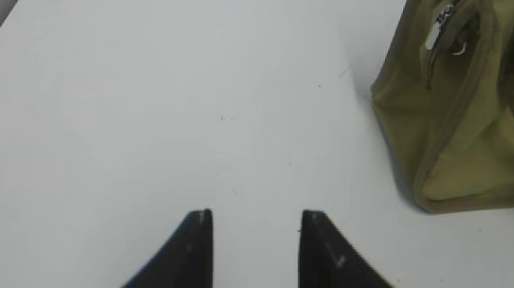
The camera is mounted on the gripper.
The bag near (460,90), left of the hand or right of it?
(a) left
(b) right
=> (b) right
How far in front of the tool tip does the bag near (460,90) sit along the gripper's pointing direction, ignoring sideways offset?
(a) 0.570 metres
(b) 0.057 metres
(c) 0.123 metres
(d) 0.265 metres
=> (d) 0.265 metres
